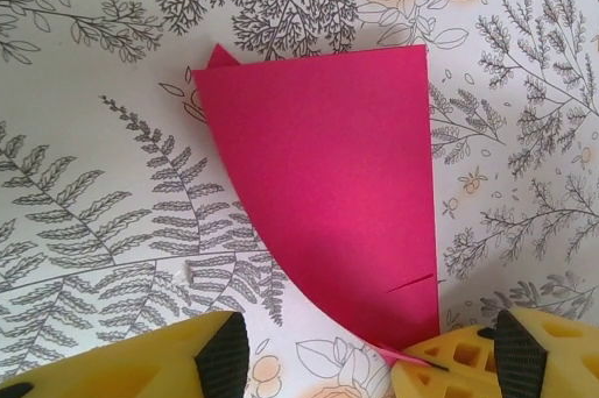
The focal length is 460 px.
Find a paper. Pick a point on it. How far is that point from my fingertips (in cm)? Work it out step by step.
Where the fingertips would meet: pixel (371, 329), depth ≈ 9.4 cm
Paper: pixel (321, 139), depth ≈ 16.0 cm
Forward = object depth - fingertip depth = 16.0 - 9.4 = 6.6 cm
Right of the fingertips ≈ -1.7 cm
Down from the fingertips ≈ -4.3 cm
Distance = sqrt(forward^2 + right^2 + down^2) = sqrt(6.6^2 + (-1.7)^2 + (-4.3)^2) = 8.1 cm
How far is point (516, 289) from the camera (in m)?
0.243
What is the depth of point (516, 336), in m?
0.082
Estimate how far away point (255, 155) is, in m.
0.150
